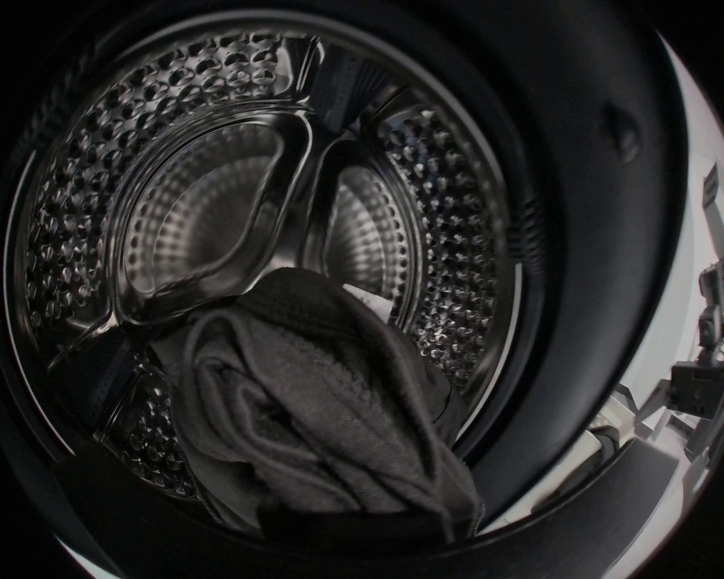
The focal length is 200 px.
Looking through the camera, the spot at pixel (214, 281) is about 21 cm away.
The z-distance from the camera to the spot at pixel (235, 260) is 21 cm.
The depth at the spot at pixel (257, 268) is 22 cm.
From where the picture was taken, the spot at pixel (230, 280) is about 22 cm away.
The depth at the spot at pixel (240, 249) is 21 cm.
The straight-line distance between the spot at pixel (246, 254) and the spot at pixel (240, 249) is 1 cm.
The distance from the camera to the spot at pixel (246, 254) is 22 cm.
